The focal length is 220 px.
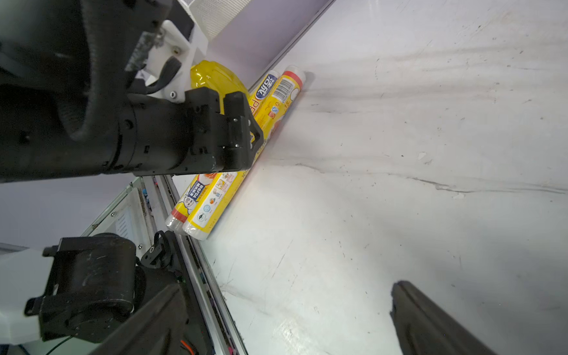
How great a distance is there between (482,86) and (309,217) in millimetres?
257

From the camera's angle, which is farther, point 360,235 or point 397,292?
point 360,235

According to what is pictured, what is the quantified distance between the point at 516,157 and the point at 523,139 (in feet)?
0.067

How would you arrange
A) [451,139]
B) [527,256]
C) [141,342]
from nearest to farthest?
[141,342] → [527,256] → [451,139]

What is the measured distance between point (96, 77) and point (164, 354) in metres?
0.115

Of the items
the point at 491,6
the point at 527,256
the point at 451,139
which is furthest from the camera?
the point at 491,6

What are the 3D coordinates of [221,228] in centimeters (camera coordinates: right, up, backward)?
(-9.7, -7.4, -34.4)

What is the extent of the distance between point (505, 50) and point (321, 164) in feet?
0.860

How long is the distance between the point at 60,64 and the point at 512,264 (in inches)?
12.90

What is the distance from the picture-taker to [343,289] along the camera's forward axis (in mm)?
233

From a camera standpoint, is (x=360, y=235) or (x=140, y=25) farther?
(x=360, y=235)

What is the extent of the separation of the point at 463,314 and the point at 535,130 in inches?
7.29

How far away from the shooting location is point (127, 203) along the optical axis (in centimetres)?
48.9

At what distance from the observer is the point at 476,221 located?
20.7 cm

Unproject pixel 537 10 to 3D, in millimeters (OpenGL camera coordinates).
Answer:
(322, 197, -266)

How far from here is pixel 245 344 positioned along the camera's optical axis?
25.5 cm

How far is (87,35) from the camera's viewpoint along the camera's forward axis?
9.2cm

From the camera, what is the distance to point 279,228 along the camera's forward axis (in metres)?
0.298

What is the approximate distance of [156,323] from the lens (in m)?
0.082

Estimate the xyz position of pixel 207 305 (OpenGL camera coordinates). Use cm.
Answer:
(-10.1, -15.8, -29.5)

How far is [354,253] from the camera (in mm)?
243

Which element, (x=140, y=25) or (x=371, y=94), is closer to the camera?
(x=140, y=25)

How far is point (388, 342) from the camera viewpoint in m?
0.200
